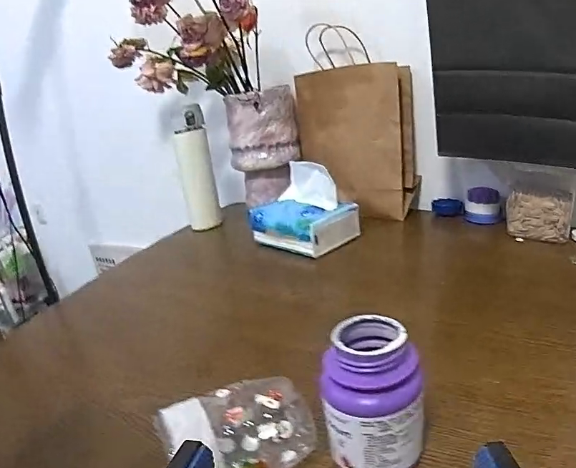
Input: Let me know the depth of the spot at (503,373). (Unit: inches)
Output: 12.7 in
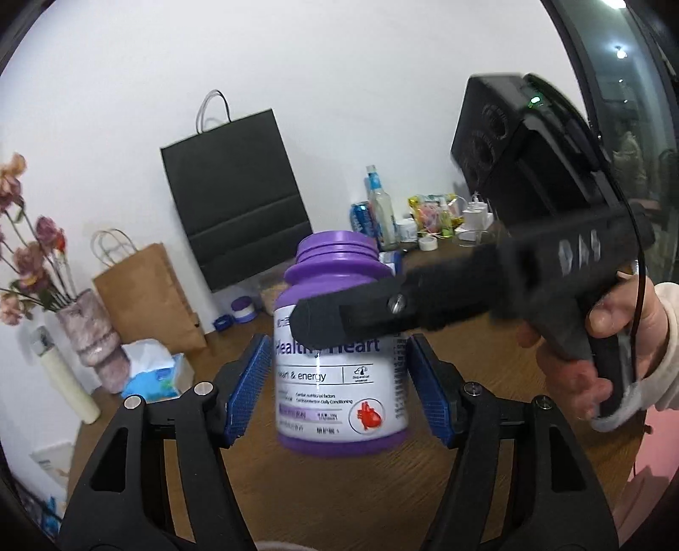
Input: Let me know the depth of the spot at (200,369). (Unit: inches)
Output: 17.8 in
